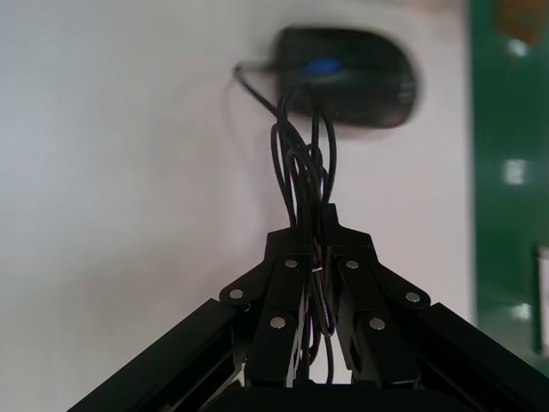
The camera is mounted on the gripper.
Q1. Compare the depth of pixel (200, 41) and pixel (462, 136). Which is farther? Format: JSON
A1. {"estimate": "pixel (462, 136)"}

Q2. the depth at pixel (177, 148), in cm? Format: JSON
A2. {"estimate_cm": 21.2}

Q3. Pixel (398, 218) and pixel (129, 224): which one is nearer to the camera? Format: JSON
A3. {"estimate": "pixel (129, 224)"}

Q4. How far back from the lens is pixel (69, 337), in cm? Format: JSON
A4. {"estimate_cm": 19.0}

